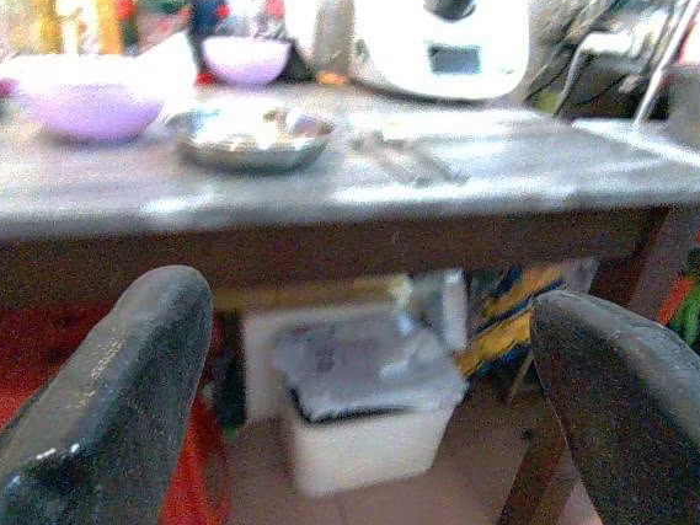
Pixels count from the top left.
Estimate, in the real 3D scene, the distance from the white kitchen appliance at (439, 31) to the spot at pixel (580, 64).
Around 34 cm.

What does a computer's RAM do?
Holds data temporarily while in use

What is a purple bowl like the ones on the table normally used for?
It is normally used for holding or serving food.

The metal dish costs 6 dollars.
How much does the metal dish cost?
6 dollars

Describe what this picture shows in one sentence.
A blurry view between two dark gripper fingers shows a cluttered table with bowls, a shiny metal dish and a white appliance, with a white container on the floor beneath.

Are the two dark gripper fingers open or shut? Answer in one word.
Open

